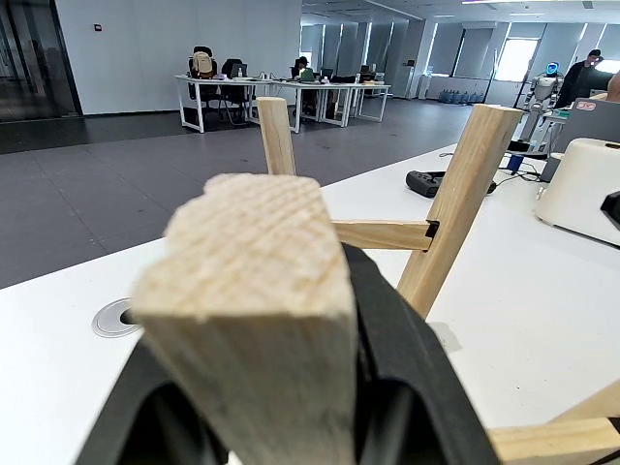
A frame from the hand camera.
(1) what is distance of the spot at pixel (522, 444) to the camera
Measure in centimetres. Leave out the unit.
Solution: 13.5
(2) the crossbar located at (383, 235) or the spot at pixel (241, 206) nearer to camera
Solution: spot at pixel (241, 206)
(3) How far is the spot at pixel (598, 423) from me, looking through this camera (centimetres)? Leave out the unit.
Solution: 14.3
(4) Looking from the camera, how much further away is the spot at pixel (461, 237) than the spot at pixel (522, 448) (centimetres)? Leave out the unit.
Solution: 6.2
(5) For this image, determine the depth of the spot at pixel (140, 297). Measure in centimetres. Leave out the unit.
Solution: 4.8
